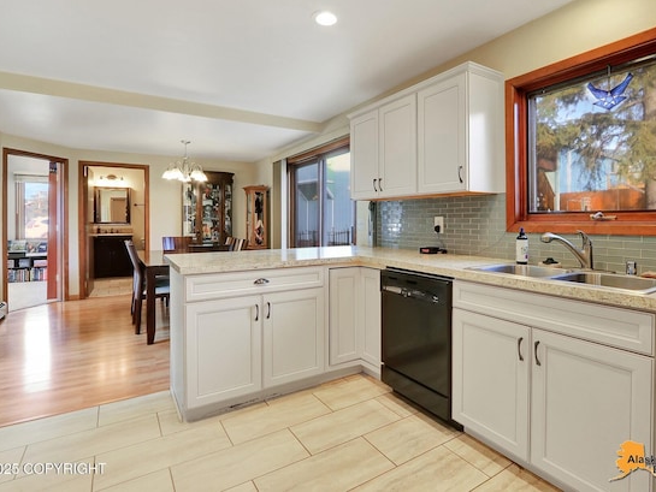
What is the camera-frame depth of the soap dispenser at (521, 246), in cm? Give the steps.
Opposite edges: (522, 227), (522, 264)
True size across the line of sight ≈ 22.4 cm
Size in pixels = 264 − 227 = 37 px
Focal length ≈ 370 px
Distance = focal length × true size / size in pixels = 370 × 22.4 / 37 = 224.0 cm
